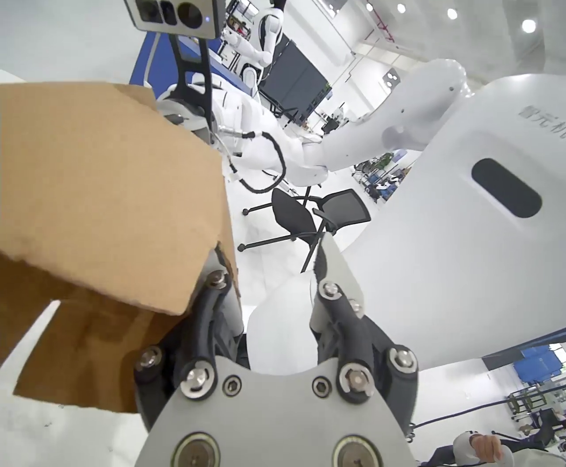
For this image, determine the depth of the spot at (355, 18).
~16.7 ft
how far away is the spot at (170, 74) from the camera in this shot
~3.7 ft
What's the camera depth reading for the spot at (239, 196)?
~6.8 ft
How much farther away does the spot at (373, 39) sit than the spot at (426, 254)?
~16.7 ft
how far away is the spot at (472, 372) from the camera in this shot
~10.8 ft
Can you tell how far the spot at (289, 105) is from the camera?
~14.1 ft
